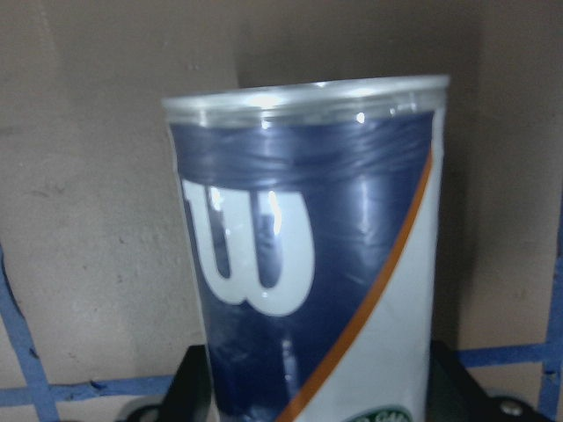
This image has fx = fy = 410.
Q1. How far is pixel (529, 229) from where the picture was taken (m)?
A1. 0.168 m.

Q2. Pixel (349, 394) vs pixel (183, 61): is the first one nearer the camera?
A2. Yes.

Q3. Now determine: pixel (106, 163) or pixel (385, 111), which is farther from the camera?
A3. Pixel (106, 163).

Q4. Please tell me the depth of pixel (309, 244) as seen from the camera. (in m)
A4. 0.110 m.

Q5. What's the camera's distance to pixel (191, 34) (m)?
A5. 0.144 m.

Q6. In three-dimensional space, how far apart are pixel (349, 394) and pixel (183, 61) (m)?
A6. 0.126 m.

